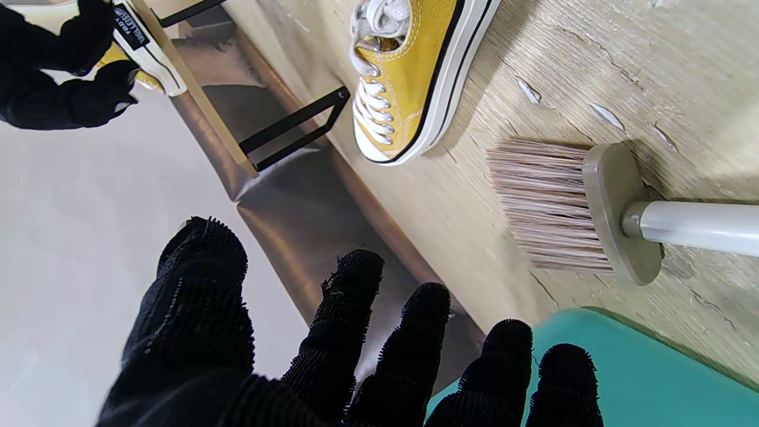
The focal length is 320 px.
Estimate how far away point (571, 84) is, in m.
0.153
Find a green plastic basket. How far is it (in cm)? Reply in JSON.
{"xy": [651, 368], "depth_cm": 17.5}
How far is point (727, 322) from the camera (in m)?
0.150
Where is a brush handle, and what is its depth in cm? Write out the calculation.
Position in the image: (699, 228)
Opposite edges: (689, 246), (692, 202)
Size in pixels = sqrt((692 - 689)^2 + (246 - 202)^2) = 44 px
True size ≈ 1.7 cm
Depth = focal length * true size / size in pixels = 320 * 1.7 / 44 = 12.4 cm
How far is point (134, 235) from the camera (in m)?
0.553
